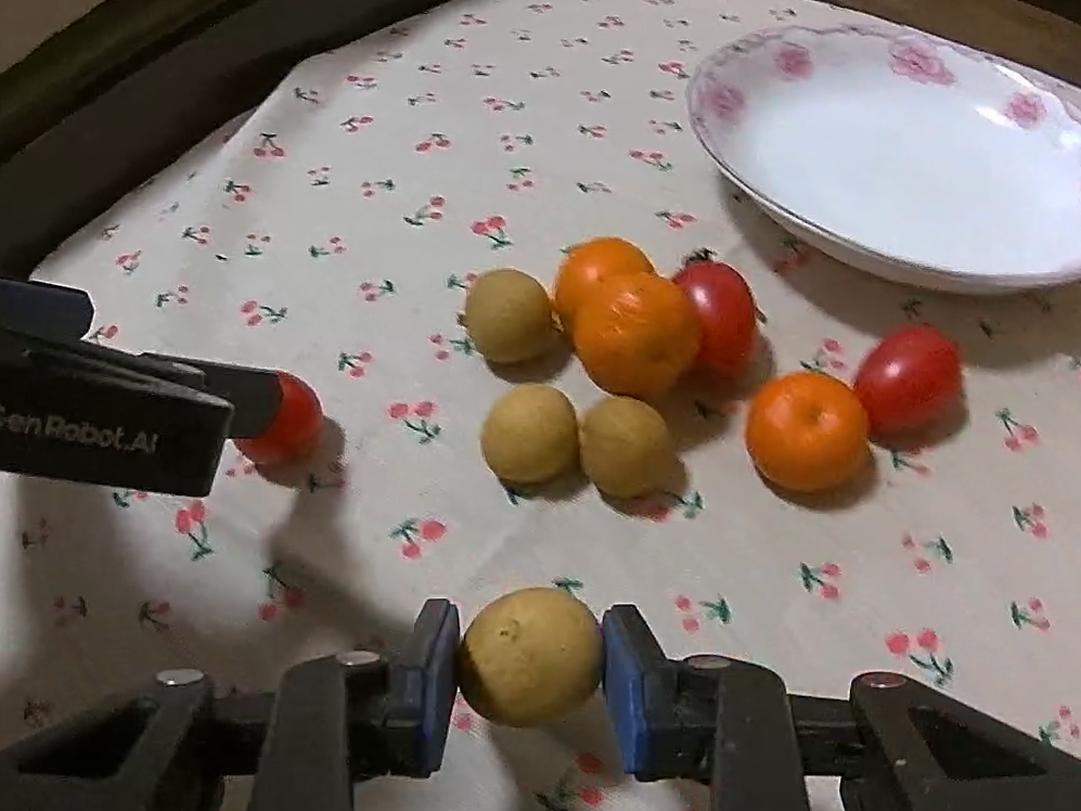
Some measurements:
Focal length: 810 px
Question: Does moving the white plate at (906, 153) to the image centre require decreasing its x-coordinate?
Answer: Yes.

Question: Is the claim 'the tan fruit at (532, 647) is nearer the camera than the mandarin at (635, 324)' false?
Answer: No.

